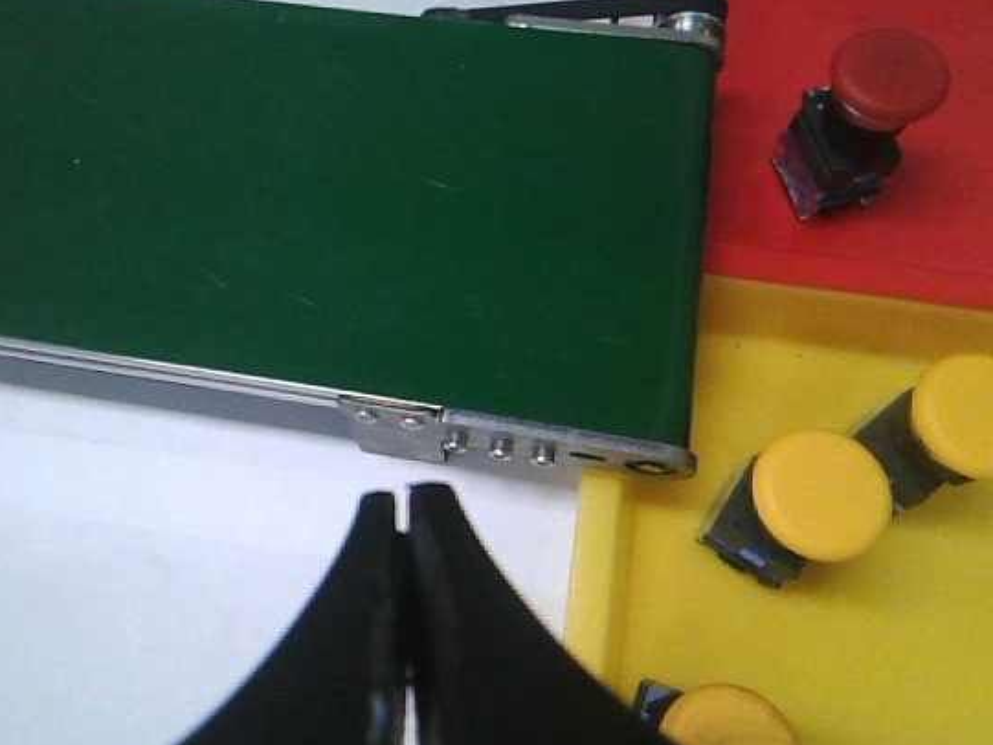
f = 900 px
Q: How much do I need to move up or down, in my own frame, to center the gripper on the orange-yellow cap at <722, 723>?
A: Down by 5 inches
Q: How do I get my jaws over to the yellow tray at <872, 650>? Need all three directions.
A: Right by 6 inches / down by 6 inches / forward by 6 inches
Q: For a straight-on approach to the red button at <889, 76>, what lateral and vertical repositioning does the gripper need first?
A: Right by 6 inches / up by 1 inch
Q: Is the yellow button at <819, 485> beyond where the jaws end up after a 3 inches advance along their pointing direction? (yes/no)
A: Yes
Q: How far in front of the tool tip does the orange-yellow cap at <722, 723> sit along the approach axis, ignoring sideways offset?
A: 4 inches
Q: Do you need to move left to be aligned with the orange-yellow cap at <722, 723>? (yes/no)
A: No
Q: The yellow button at <819, 485> - right of the hand or not? (yes/no)
A: Yes
Q: Looking down the gripper's axis, how far ahead of the tips is the red button at <889, 76>?
A: 9 inches
